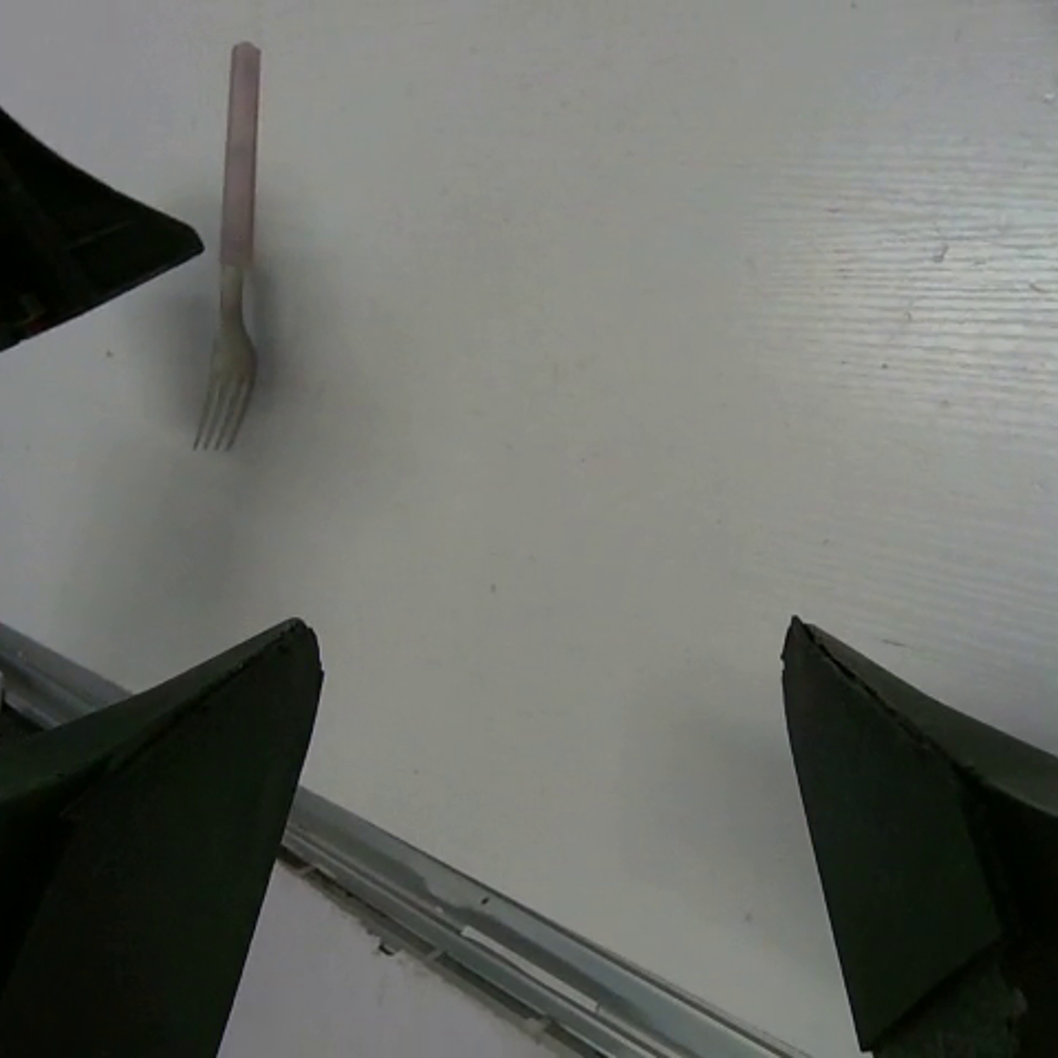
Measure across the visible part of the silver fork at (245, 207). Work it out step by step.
Actual span: about 20.9 cm
Opposite edges: (222, 448), (260, 56)
Apparent span = sqrt((260 - 222)^2 + (448 - 56)^2) = 394 px
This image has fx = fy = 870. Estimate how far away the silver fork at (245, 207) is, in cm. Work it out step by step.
Depth = focal length * actual span / apparent span = 870 * 20.9 / 394 = 46.1 cm
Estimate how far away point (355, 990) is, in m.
0.43
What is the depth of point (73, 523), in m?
0.57
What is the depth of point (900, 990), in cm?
9.5
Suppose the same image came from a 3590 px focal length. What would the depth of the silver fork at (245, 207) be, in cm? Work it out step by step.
Depth = focal length * actual span / apparent span = 3590 * 20.9 / 394 = 190.4 cm
